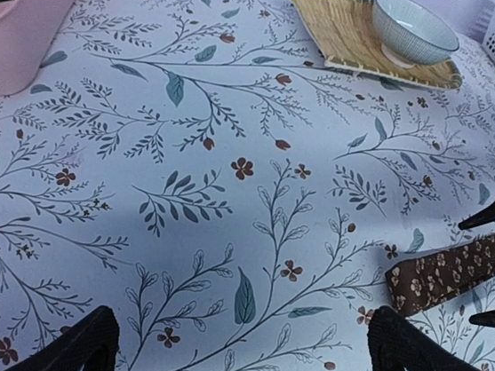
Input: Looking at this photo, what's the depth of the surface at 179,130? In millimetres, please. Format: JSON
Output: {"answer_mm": 220}
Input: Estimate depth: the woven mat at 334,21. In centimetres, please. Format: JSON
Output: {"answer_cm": 30.2}
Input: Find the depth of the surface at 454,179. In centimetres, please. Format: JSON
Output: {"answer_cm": 25.9}
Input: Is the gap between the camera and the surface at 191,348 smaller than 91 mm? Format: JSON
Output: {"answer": false}
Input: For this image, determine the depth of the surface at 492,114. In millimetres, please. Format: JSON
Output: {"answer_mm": 339}
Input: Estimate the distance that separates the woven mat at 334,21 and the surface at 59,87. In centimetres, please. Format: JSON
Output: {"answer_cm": 29.5}
